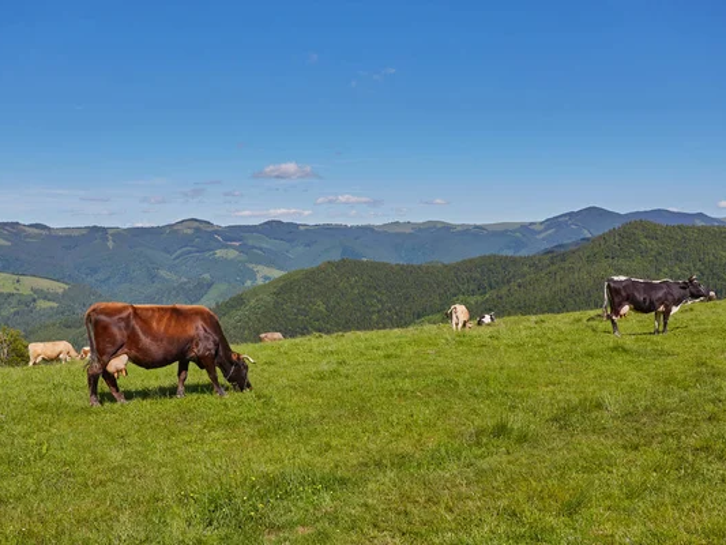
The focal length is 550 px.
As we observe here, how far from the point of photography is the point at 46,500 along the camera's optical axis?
8.54m

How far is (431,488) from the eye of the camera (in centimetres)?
825

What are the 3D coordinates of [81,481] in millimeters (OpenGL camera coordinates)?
(-4812, -3571, -9360)

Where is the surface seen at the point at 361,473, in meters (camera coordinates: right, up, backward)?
(-0.02, -3.42, -9.39)

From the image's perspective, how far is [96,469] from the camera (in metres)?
9.89

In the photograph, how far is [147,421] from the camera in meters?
12.9

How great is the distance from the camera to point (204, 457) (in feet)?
34.1

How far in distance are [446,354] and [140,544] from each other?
51.5 ft

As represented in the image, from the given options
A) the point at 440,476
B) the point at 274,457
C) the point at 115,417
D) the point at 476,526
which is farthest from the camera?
the point at 115,417

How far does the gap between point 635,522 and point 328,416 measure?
7.81 m

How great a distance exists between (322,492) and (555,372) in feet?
35.6

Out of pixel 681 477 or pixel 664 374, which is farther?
pixel 664 374

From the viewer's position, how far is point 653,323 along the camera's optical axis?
27254 millimetres

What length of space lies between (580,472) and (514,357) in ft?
38.6

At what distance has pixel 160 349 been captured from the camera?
15.1 m

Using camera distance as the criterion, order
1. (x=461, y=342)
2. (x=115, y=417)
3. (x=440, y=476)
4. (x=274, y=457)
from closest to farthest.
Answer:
(x=440, y=476) < (x=274, y=457) < (x=115, y=417) < (x=461, y=342)

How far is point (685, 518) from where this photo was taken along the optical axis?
6.41 meters

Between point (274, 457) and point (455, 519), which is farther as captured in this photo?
point (274, 457)

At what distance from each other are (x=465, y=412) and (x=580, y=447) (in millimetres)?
3838

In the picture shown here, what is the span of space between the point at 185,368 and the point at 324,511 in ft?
30.4

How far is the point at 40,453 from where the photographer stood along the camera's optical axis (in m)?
10.7

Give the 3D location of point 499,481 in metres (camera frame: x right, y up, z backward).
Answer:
(2.03, -3.12, -8.26)

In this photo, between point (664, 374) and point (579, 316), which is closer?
point (664, 374)
